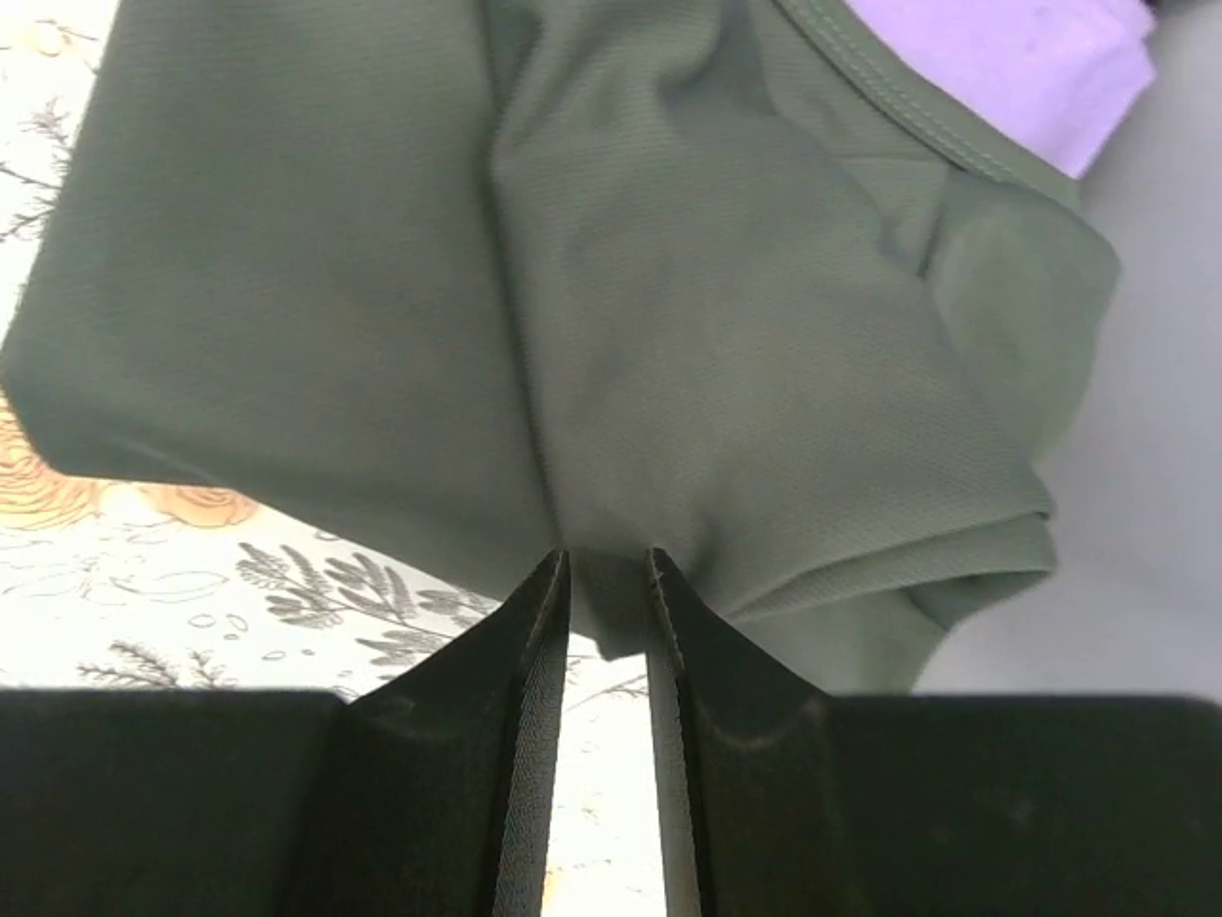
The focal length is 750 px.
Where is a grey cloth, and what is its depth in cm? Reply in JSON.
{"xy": [478, 285], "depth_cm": 15.7}
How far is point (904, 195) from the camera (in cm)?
18.6
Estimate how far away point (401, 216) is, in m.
0.148
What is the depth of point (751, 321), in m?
0.157
